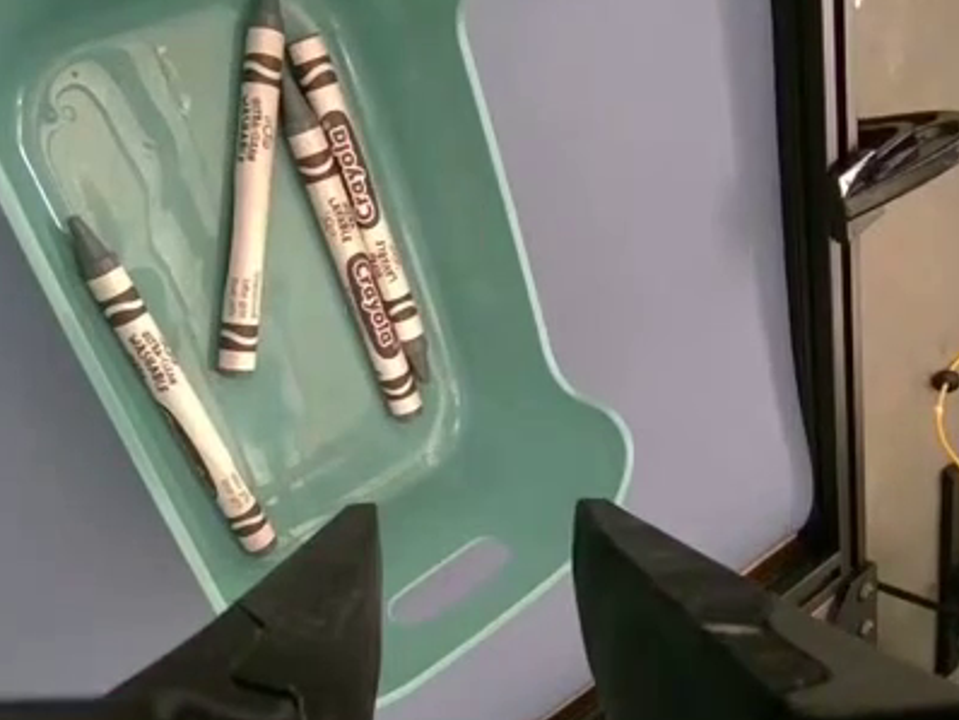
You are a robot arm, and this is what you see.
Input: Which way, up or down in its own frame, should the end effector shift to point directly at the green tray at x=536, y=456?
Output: down
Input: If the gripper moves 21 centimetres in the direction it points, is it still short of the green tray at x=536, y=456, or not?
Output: no
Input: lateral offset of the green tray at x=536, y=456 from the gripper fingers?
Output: right by 2.5 centimetres
